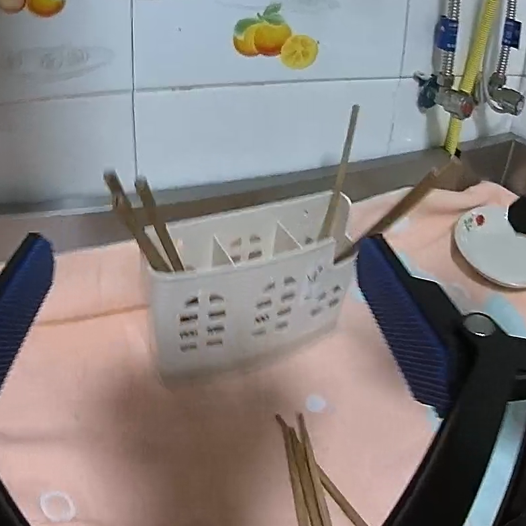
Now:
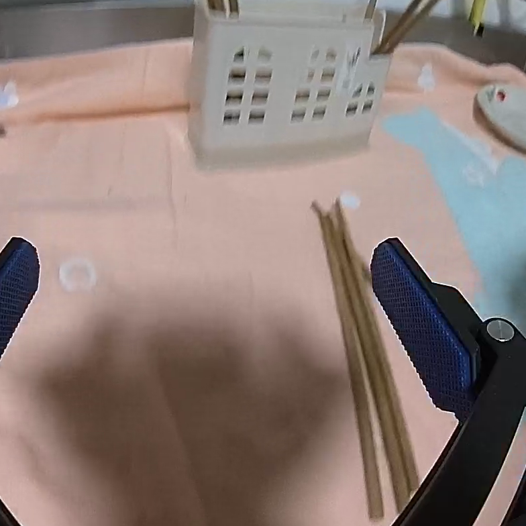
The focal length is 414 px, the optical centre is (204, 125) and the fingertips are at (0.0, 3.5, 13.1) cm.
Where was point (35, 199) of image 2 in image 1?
[8, 426]
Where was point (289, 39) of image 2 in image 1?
[241, 281]
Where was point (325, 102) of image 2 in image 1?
[286, 316]
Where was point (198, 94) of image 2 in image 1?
[153, 316]
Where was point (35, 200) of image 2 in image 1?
[9, 427]
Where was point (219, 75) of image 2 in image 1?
[170, 319]
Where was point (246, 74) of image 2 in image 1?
[198, 316]
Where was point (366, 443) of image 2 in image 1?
out of view
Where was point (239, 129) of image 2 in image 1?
[197, 354]
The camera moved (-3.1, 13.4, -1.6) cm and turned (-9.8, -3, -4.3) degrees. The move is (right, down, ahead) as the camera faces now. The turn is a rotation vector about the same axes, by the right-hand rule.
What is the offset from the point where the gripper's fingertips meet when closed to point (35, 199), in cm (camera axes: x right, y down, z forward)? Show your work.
Match in image 1: (8, 426)
Lens distortion: too large to triangulate
Depth ≈ 30.9 cm
Right of the camera ≈ -13.6 cm
Down from the camera ≈ 5.9 cm
From the fingertips = (right, down, depth) − fingertips = (-13.6, 5.9, 30.9) − (0.0, 3.5, 13.1) = (-13.6, 2.4, 17.8) cm
Between the fingers? no
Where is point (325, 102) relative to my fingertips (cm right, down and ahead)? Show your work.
Match in image 1: (286, 316)
Lens distortion: too large to triangulate
Depth ≈ 36.2 cm
Right of the camera ≈ 10.9 cm
Down from the camera ≈ -2.0 cm
From the fingertips = (right, down, depth) − fingertips = (10.9, -2.0, 36.2) − (0.0, 3.5, 13.1) = (10.9, -5.5, 23.1) cm
Between the fingers? no
